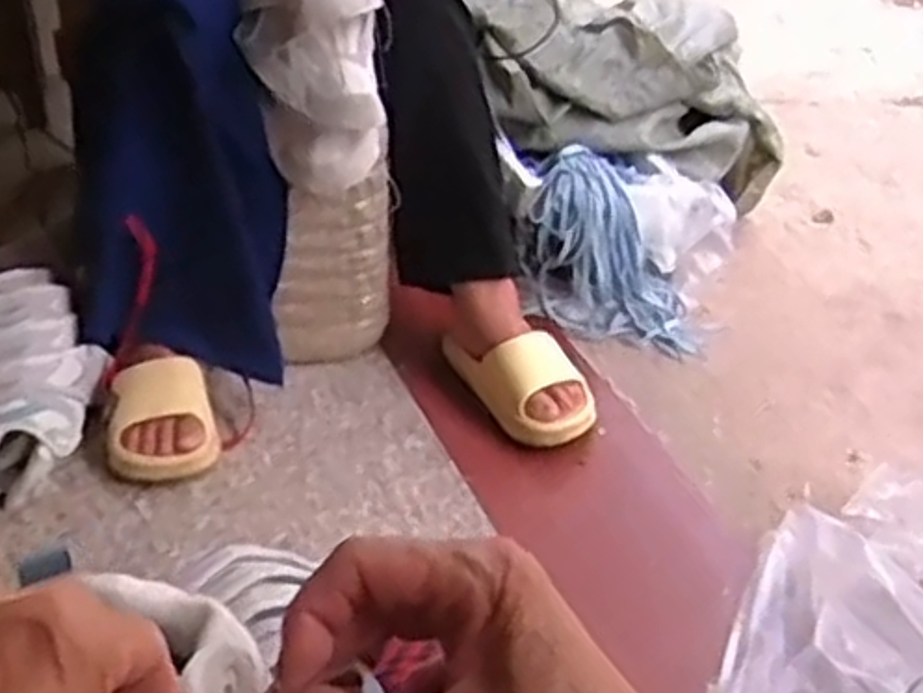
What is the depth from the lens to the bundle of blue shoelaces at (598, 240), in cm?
146.3
